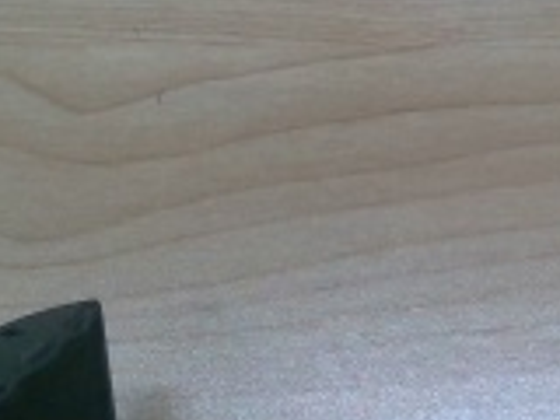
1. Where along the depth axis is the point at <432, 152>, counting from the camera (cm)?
~13.9 centimeters
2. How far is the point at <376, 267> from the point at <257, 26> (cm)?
~6.2 centimeters
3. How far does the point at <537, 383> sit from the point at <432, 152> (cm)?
~4.8 centimeters
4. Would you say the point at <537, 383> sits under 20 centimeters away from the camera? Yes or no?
yes
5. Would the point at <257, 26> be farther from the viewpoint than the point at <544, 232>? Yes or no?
yes
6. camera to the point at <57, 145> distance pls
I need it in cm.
~15.1 centimeters
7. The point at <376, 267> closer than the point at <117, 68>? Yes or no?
yes
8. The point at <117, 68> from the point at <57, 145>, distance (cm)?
~2.1 centimeters
